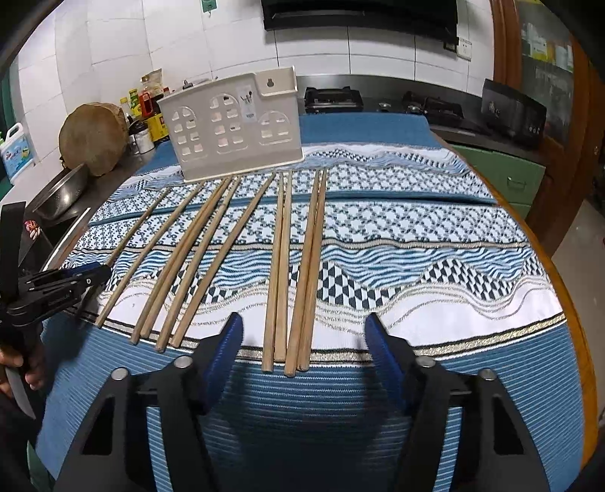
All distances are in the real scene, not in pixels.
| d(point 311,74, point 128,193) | 0.95m |
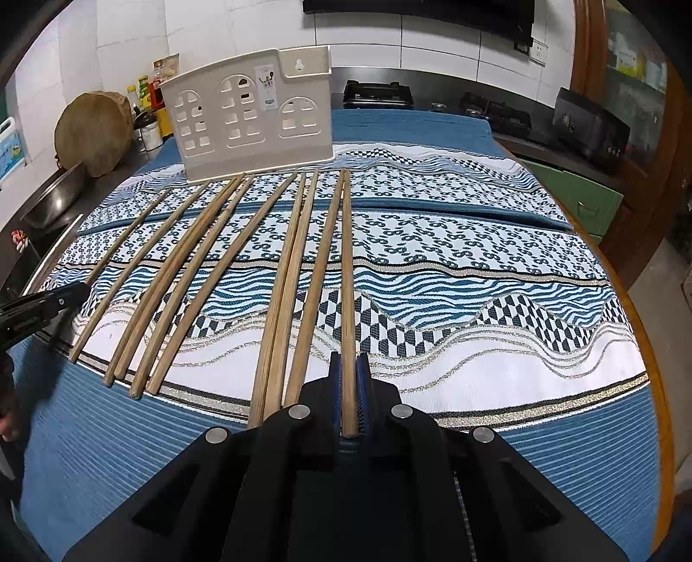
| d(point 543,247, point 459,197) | 0.09m |
